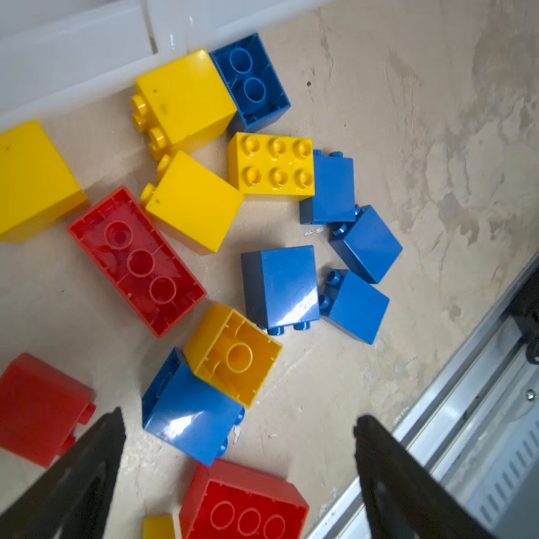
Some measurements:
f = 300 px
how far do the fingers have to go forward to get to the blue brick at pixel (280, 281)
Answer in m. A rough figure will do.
Roughly 0.07 m ahead of the tips.
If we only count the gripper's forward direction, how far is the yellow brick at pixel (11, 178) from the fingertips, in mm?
58 mm ahead.
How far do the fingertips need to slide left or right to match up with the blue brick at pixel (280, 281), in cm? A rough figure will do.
2 cm to the right, more or less.
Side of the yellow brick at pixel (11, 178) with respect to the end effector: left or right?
I'd say left.
